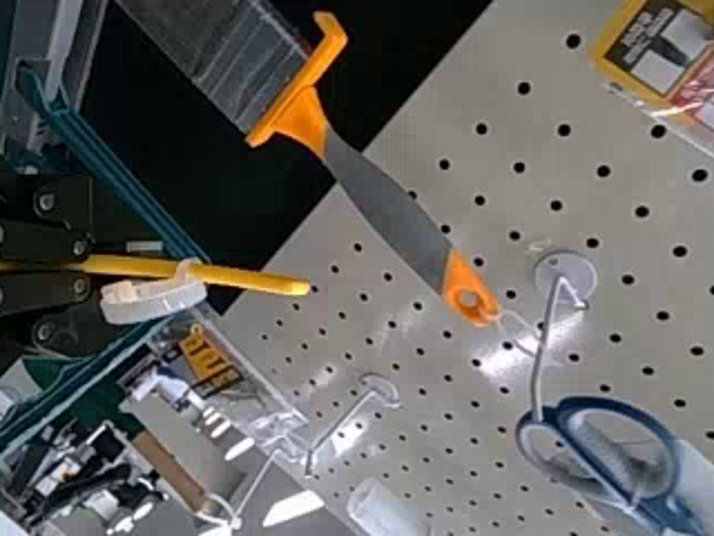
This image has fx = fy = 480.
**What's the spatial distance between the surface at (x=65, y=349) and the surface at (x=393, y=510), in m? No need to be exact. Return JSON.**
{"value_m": 0.27}

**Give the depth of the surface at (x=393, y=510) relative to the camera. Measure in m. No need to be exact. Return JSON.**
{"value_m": 0.33}

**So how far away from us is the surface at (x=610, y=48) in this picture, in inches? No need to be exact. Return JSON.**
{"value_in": 6}

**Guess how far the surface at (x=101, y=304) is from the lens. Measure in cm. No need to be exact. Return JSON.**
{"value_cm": 13}

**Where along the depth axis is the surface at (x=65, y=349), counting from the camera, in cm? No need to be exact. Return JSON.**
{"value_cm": 12}

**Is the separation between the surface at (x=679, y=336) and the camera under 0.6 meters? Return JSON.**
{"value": true}

